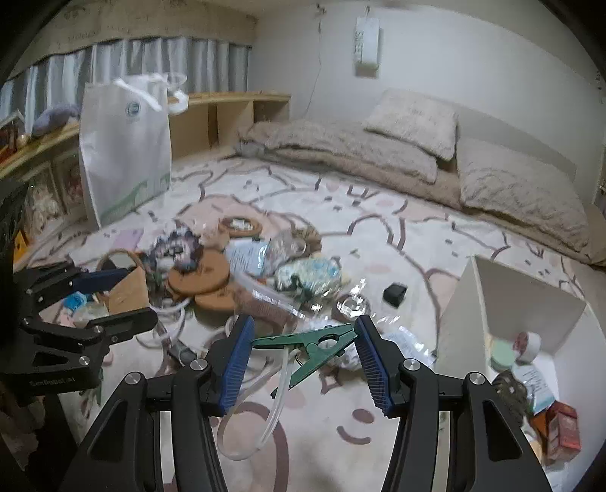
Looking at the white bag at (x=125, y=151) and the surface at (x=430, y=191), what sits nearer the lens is the white bag at (x=125, y=151).
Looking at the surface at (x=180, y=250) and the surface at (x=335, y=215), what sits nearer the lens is the surface at (x=180, y=250).
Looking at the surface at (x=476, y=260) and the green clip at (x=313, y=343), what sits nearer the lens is the green clip at (x=313, y=343).
